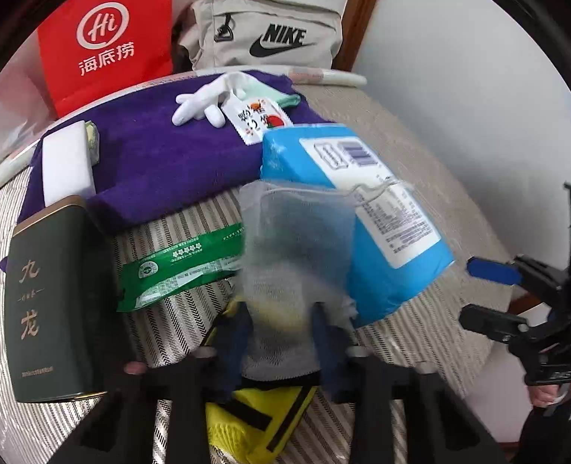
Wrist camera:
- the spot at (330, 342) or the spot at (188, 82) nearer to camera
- the spot at (330, 342)
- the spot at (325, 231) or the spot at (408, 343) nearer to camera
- the spot at (325, 231)
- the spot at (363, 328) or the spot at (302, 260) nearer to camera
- the spot at (302, 260)
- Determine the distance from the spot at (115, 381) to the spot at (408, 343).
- 20.3 cm
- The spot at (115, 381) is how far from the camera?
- 4.9 cm
